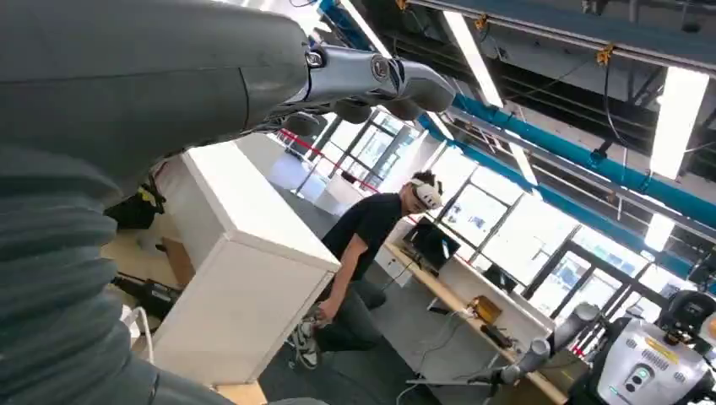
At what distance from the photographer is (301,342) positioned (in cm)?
199.5

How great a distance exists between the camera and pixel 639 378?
4.580ft

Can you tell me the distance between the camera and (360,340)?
1.78 metres

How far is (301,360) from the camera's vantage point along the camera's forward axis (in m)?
2.02

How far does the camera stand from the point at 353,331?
1781 millimetres

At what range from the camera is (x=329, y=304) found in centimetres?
175.3
